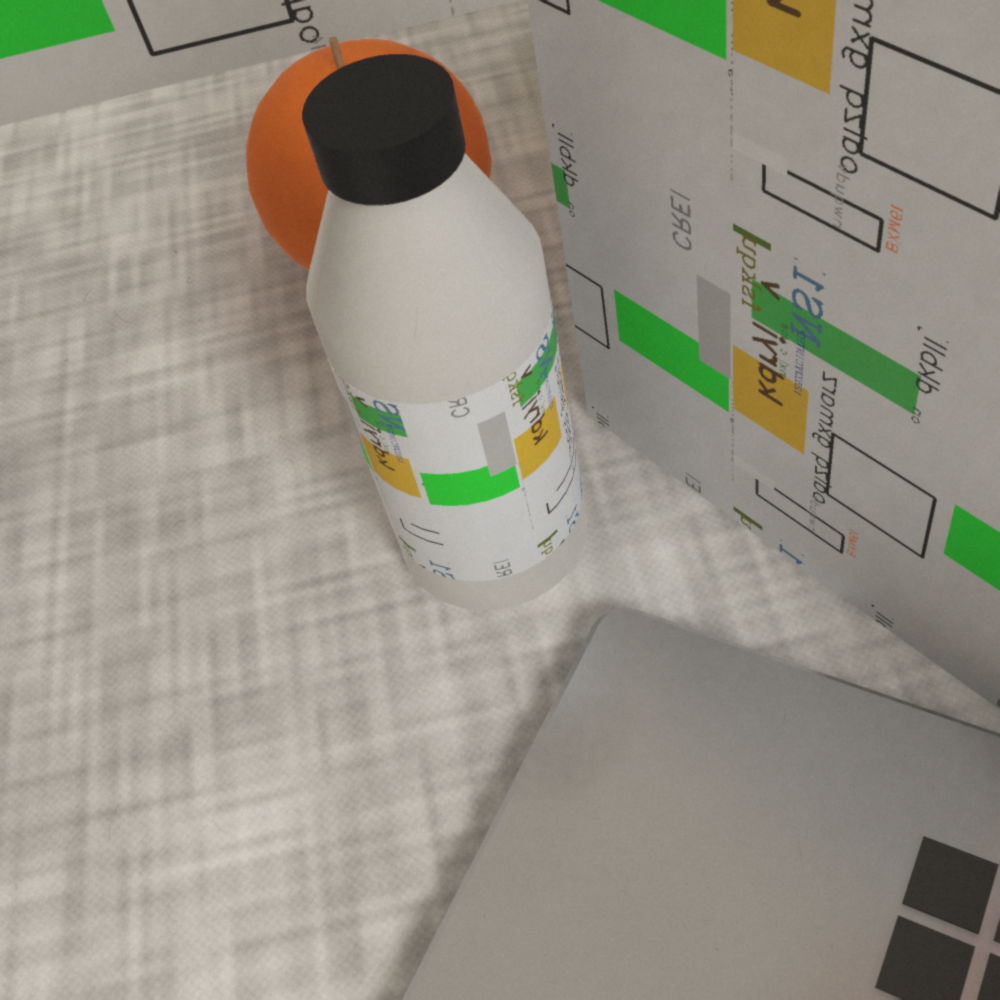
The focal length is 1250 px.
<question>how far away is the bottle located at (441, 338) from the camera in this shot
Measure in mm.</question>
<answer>258 mm</answer>
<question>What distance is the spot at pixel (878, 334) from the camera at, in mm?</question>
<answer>247 mm</answer>
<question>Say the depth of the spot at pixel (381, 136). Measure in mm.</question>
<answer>234 mm</answer>
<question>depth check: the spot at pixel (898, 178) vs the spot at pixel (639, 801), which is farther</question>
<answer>The spot at pixel (639, 801)</answer>
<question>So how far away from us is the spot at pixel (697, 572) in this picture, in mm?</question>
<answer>338 mm</answer>
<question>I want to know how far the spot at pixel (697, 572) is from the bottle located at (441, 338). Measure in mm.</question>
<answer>116 mm</answer>
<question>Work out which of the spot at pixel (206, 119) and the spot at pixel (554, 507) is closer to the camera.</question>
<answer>The spot at pixel (554, 507)</answer>
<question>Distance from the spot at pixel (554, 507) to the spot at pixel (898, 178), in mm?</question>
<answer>130 mm</answer>
